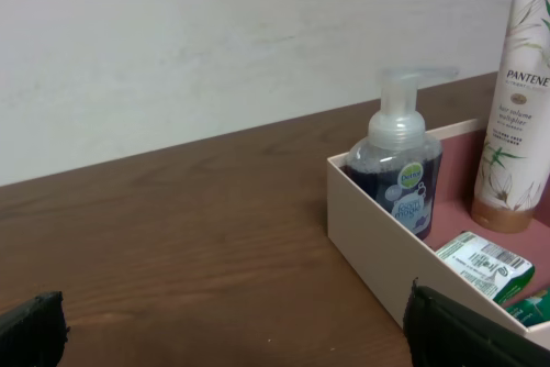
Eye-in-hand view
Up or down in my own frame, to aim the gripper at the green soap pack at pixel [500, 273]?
down

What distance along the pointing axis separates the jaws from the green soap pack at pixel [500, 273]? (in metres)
0.134 m

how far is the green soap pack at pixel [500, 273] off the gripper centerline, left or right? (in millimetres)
right by 202 mm

